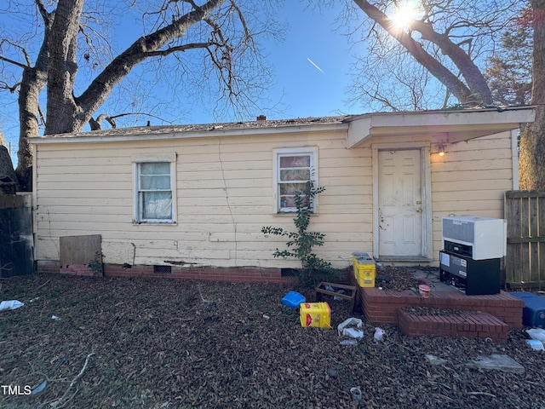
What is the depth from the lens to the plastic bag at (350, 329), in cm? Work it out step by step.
Edge pixels: (337, 329), (363, 329)
True span parallel to the image plane: about 33.8 cm
Span in pixels = 363 - 337 = 26 px
Focal length: about 240 px
Distance from the camera = focal length * true span / span in pixels = 240 * 33.8 / 26 = 312.0 cm
